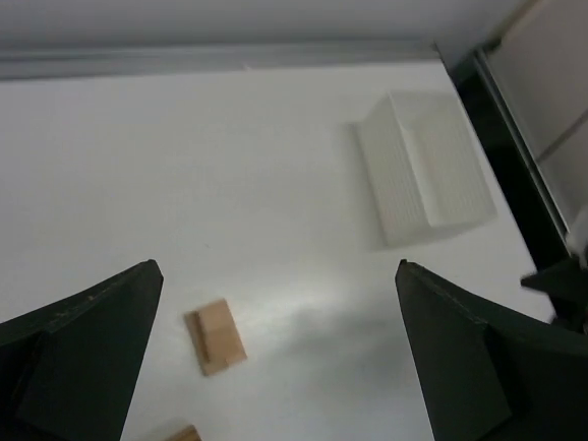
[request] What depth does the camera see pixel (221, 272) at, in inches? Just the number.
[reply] 19.4
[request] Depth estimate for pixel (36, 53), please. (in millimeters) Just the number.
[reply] 512
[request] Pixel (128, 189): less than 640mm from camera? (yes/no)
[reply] yes
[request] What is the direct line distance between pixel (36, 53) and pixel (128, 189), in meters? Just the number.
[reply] 0.222
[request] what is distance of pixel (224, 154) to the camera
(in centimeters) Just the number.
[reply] 54.6
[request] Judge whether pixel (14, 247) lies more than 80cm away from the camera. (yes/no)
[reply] no
